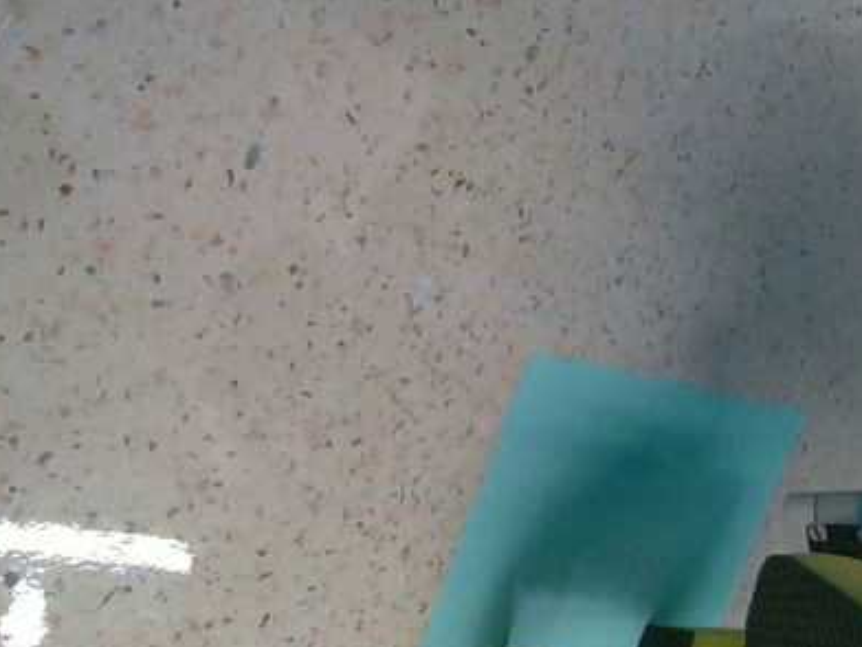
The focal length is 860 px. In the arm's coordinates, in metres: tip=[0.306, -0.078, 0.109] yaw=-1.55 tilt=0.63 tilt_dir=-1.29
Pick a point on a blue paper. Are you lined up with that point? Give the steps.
Blue paper: pixel (625, 485)
Spot straight below the gripper: (51, 314)
Gap right in the picture ≈ 0.194 m
Gap up in the picture ≈ -0.108 m
Picture right, in the arm's axes = (cos(yaw), sin(yaw)) = (cos(-1.55), sin(-1.55)) = (0.021, -1.000)
Picture up, in the arm's axes = (-sin(yaw), cos(yaw)) = (1.000, 0.021)
Move = gap right * picture right + gap up * picture up = 0.194 * (0.021, -1.000) + (-0.108) * (1.000, 0.021) = (-0.104, -0.196) m
New position = tip + move = (0.306, -0.078) + (-0.104, -0.196) = (0.202, -0.274) m
Distance to move = sqrt((-0.104)^2 + (-0.196)^2) = 0.222 m
Lined up (within 0.02 m)? 0.222 >= 0.02, so no
